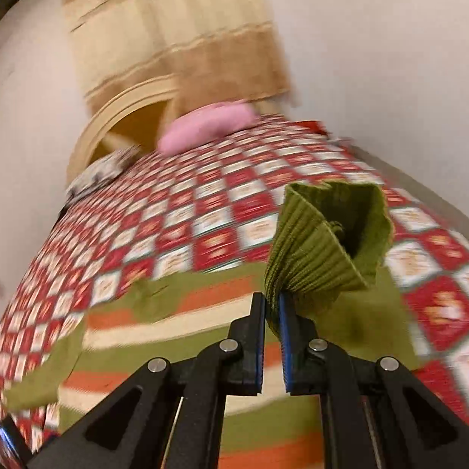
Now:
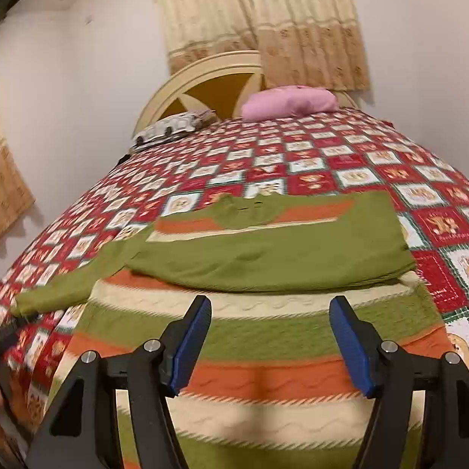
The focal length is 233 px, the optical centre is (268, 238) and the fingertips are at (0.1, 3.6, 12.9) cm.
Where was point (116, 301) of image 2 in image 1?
[77, 404]
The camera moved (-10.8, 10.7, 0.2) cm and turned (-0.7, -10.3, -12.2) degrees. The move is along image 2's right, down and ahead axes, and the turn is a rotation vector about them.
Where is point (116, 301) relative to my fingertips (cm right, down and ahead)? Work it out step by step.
Same point in image 1: (77, 404)
Lens distortion: too large to triangulate
Estimated depth ≈ 24.9 cm
Right of the camera ≈ -20.0 cm
Down from the camera ≈ 8.2 cm
From the fingertips = (right, down, depth) - fingertips = (-20.0, 8.2, 24.9) - (0.1, 3.6, 12.9) = (-20.1, 4.6, 12.0) cm
Between the fingers? no
